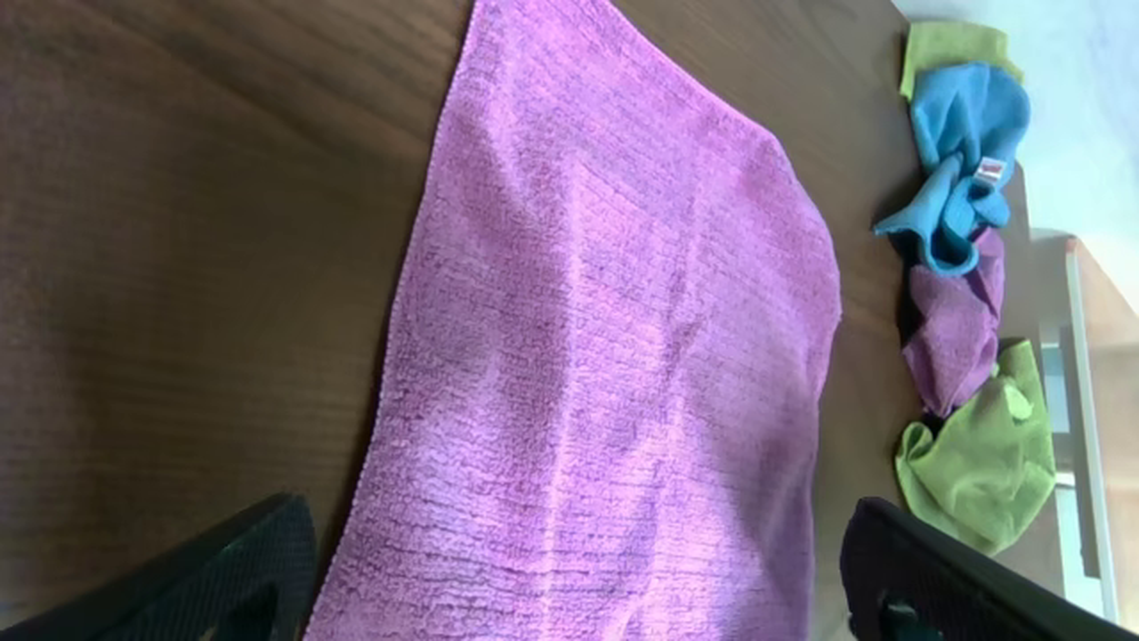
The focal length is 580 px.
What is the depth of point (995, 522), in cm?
44.8
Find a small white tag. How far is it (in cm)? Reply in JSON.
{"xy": [990, 170], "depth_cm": 55.9}
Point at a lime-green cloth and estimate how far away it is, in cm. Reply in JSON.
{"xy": [974, 472], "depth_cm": 46.5}
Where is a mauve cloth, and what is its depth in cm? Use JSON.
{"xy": [582, 499], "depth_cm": 24.7}
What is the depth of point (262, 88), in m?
0.179
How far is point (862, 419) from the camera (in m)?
0.435
